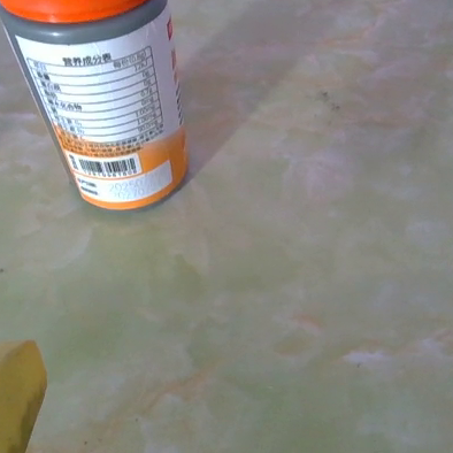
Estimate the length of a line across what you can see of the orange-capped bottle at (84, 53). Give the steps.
Physical size ≈ 4.9 cm
Edge pixels: (20, 64), (172, 40)
Size in the image = sqrt((172 - 20)^2 + (64 - 40)^2) = 154 px
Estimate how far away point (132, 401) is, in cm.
14.3
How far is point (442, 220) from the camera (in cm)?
19.5
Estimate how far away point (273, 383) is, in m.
0.15
